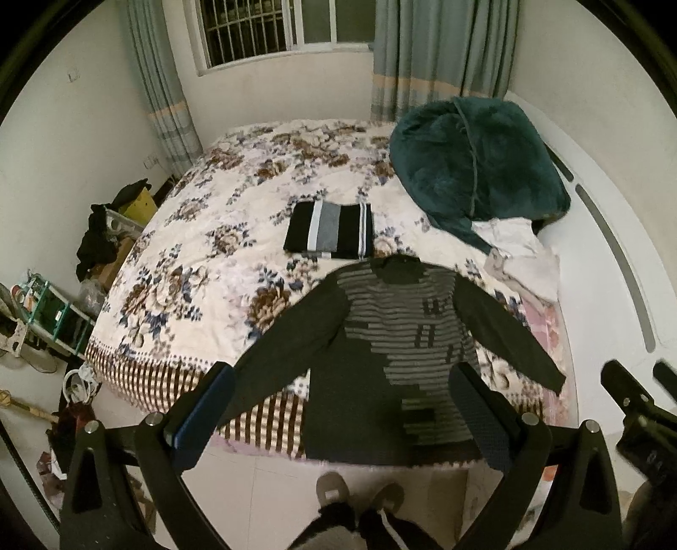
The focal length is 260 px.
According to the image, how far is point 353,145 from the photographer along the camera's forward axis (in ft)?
3.968

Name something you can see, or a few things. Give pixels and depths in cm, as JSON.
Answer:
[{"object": "bed", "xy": [203, 262], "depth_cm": 83.8}, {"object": "folded striped garment", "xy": [330, 231], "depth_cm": 83.0}, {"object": "sweater", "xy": [381, 339], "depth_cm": 68.2}, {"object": "green blanket", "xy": [478, 169], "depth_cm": 84.5}]

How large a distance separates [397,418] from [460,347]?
10.26 inches

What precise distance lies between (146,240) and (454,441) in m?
1.393

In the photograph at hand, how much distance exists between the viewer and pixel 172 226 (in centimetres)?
96.7

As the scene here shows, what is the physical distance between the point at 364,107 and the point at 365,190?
3.195 ft

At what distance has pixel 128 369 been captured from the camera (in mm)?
609

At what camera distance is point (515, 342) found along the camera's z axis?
2.060 feet

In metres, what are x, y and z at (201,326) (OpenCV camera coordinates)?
(-0.421, 0.125, 0.704)

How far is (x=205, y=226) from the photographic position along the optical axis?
943mm

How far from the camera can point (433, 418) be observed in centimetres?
55.8

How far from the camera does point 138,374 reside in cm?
60.5

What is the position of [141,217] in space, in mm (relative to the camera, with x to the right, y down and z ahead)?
(-1481, -511, 1464)

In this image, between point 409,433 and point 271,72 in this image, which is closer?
point 409,433

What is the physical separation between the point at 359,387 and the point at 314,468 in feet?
2.152

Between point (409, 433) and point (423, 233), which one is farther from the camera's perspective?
point (423, 233)

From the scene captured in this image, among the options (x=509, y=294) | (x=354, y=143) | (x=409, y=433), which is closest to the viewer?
(x=409, y=433)

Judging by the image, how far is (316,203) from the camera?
2.897 feet
